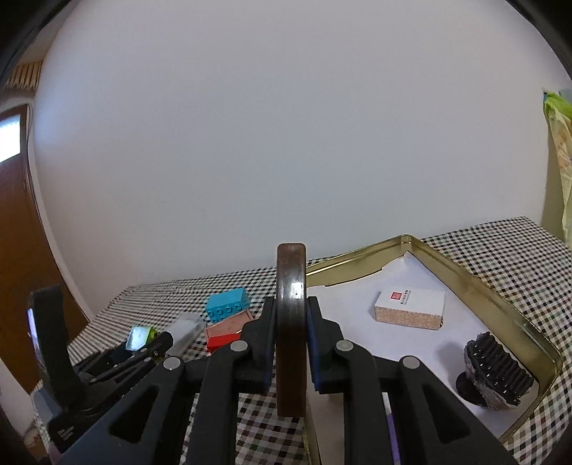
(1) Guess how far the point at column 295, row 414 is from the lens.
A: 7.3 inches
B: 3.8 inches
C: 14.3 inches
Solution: B: 3.8 inches
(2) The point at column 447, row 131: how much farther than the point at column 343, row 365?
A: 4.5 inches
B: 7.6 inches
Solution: B: 7.6 inches
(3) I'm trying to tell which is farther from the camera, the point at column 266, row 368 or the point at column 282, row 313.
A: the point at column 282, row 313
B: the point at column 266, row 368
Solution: A: the point at column 282, row 313
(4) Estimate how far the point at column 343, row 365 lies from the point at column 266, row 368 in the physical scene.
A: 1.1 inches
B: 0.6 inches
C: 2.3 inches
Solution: A: 1.1 inches
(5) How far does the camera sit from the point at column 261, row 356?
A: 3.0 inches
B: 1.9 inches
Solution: A: 3.0 inches
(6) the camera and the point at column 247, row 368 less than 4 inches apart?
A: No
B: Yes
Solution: B: Yes
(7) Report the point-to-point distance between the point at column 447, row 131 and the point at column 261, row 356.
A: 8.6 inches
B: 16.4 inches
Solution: B: 16.4 inches
